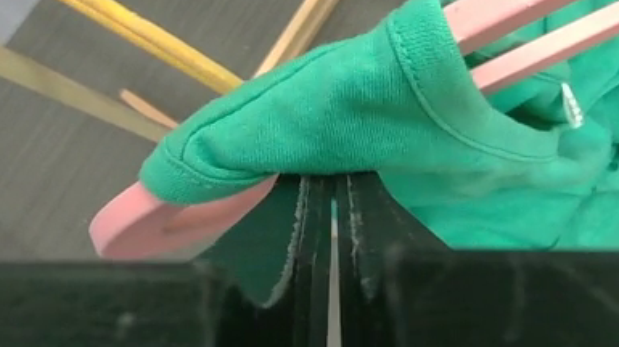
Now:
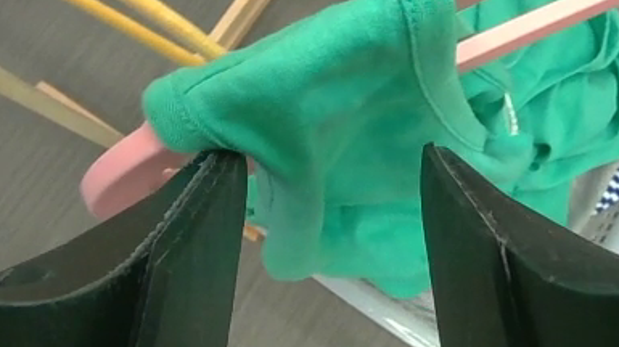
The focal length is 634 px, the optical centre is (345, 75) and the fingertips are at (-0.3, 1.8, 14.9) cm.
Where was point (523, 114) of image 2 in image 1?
[598, 109]
